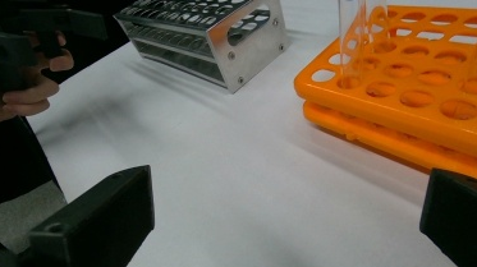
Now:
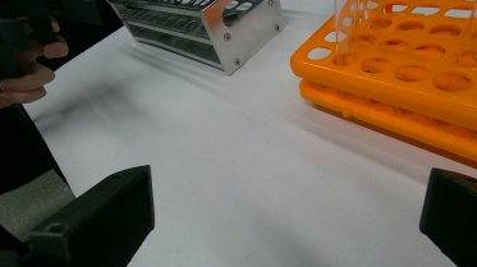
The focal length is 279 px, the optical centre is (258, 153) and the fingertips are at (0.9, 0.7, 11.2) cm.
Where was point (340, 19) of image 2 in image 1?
[345, 41]
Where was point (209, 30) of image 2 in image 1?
[213, 48]
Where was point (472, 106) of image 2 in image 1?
out of view
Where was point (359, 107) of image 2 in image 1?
[363, 131]
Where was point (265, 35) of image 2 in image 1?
[269, 54]
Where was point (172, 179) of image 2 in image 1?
[170, 197]
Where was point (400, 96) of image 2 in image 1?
[405, 121]
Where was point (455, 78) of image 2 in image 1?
[462, 105]
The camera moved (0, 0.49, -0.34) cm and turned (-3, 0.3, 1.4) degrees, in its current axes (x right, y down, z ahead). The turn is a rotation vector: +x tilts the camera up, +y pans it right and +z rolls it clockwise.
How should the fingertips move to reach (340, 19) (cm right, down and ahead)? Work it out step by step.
Match in image 1: (345, 41)
Lens distortion: small
With the camera's turn undone = (345, 41) rotated by (3, -0.3, -1.4) degrees = (342, 22)
Parallax in y = 22 − 19 = 3 px, too small to triangulate
Depth ≈ 17.9 cm
Right of the camera = (x − centre x) × depth / focal length = (340 − 258) × 17.9 / 279 = 5.3 cm
Down from the camera = (y − centre y) × depth / focal length = (19 − 153) × 17.9 / 279 = -8.6 cm
From the fingertips = (right, down, depth) − fingertips = (5.3, -8.6, 17.9) − (0.9, 0.7, 11.2) = (4.4, -9.3, 6.7) cm
Would closing now pinch that exact spot? no
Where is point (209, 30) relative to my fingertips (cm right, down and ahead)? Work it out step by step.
Match in image 1: (213, 48)
Lens distortion: small
With the camera's turn undone = (213, 48) rotated by (3, -0.3, -1.4) degrees = (208, 32)
Parallax in y = 32 − 30 = 2 px, too small to triangulate
Depth ≈ 27.1 cm
Right of the camera ≈ -4.8 cm
Down from the camera ≈ -12.1 cm
From the fingertips = (right, down, depth) − fingertips = (-4.8, -12.1, 27.1) − (0.9, 0.7, 11.2) = (-5.7, -12.8, 15.9) cm
Would closing now pinch that exact spot? no
